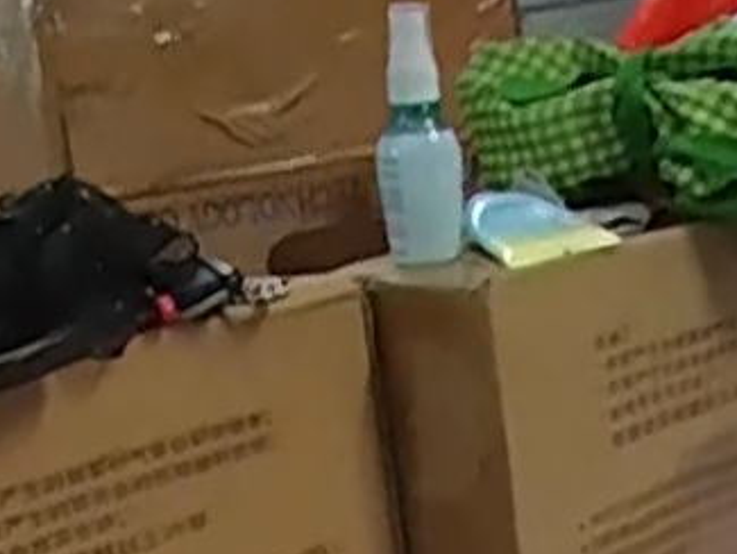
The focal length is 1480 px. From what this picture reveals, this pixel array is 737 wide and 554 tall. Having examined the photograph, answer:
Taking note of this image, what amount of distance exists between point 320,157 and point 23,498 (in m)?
0.385

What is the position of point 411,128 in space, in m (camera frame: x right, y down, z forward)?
(0.020, -0.068, 0.684)

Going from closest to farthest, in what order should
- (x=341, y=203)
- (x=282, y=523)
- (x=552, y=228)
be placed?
(x=282, y=523) → (x=552, y=228) → (x=341, y=203)

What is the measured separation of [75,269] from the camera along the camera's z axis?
1.864 ft

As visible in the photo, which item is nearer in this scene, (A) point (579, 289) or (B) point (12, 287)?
(B) point (12, 287)

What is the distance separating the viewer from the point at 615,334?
2.248 ft

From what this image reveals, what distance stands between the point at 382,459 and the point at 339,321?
68mm

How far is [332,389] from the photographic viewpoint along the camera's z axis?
26.10 inches

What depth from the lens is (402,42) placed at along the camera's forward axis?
0.694m

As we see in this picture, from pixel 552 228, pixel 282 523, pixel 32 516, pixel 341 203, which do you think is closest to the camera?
pixel 32 516

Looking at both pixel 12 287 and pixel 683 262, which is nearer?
pixel 12 287

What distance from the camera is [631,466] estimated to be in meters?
0.695

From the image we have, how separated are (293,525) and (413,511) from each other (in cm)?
6.6

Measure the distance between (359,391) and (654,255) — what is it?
152 mm

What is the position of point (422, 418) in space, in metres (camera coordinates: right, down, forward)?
(0.025, 0.065, 0.681)

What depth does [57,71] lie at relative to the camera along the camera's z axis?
2.714ft

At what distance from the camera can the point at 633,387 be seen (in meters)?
0.694

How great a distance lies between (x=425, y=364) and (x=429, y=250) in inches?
2.35

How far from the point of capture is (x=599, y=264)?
0.679 metres

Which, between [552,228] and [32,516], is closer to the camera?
[32,516]

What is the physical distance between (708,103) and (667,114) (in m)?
0.020

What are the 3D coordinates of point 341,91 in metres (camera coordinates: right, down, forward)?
(-0.016, -0.111, 0.892)

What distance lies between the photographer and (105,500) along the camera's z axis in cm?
59.0
